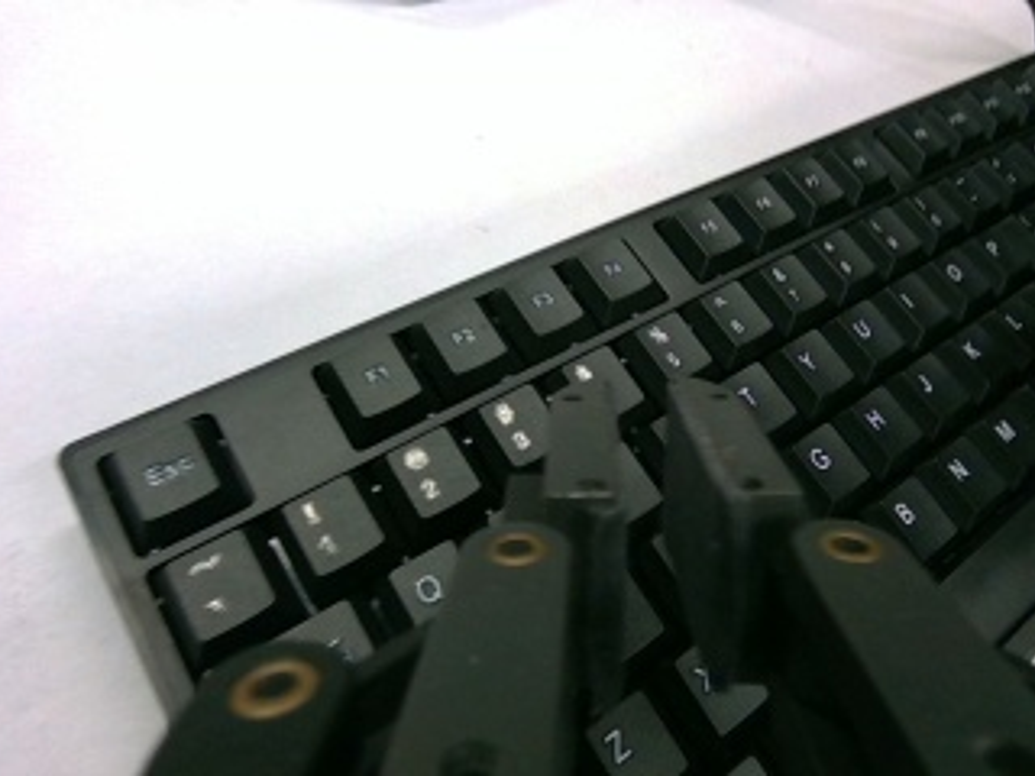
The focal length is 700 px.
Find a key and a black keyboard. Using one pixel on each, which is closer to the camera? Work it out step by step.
Key: at (380, 396), depth ~ 13.0 cm
Black keyboard: at (988, 360), depth ~ 16.9 cm
Depths: 13.0 < 16.9
Closer to the camera: key
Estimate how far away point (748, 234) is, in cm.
17.5
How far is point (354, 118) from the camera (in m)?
0.19
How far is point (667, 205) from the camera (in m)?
0.17
